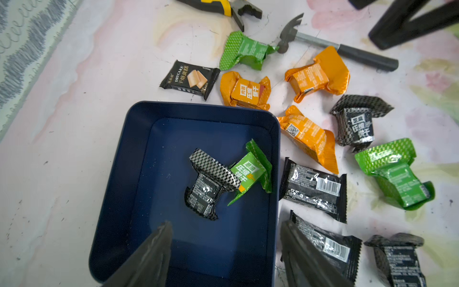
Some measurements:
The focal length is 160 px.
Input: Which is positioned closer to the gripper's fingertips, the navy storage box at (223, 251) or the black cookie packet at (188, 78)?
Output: the navy storage box
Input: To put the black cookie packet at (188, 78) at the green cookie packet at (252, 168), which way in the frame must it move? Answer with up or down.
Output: down
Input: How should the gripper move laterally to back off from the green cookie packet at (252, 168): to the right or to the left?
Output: left
